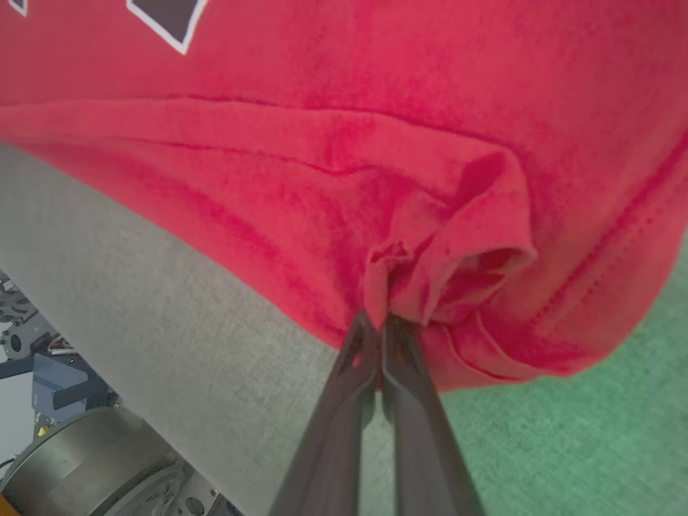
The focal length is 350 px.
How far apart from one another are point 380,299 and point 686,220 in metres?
0.074

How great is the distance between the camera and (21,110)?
0.487 feet

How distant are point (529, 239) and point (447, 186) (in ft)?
0.080

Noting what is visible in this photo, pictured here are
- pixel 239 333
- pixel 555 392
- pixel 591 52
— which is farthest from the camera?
pixel 239 333

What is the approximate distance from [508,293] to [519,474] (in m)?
0.057

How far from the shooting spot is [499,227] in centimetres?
8.1

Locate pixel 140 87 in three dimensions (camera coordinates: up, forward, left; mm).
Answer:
(61, 129, 72)

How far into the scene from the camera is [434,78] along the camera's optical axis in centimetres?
9.0

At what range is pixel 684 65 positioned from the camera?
0.221 feet

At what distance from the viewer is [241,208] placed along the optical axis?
0.399 ft

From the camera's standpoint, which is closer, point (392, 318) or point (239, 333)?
point (392, 318)

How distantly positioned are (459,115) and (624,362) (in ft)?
0.255

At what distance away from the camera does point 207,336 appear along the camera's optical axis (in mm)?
137

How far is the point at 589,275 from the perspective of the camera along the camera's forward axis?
0.271 feet

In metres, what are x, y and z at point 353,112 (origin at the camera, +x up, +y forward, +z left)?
(0.041, 0.099, -0.003)

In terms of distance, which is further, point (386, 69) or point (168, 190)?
point (168, 190)

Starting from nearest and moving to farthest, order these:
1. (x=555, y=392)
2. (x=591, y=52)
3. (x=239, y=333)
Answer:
(x=591, y=52) < (x=555, y=392) < (x=239, y=333)

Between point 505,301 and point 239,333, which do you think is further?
point 239,333

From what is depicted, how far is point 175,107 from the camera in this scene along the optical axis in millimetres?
122

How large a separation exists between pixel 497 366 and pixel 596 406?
0.030 meters

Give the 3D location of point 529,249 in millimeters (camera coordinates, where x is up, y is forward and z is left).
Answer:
(2, 81, -44)

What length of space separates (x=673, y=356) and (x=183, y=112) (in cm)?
15.9

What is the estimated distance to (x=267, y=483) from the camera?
136 mm
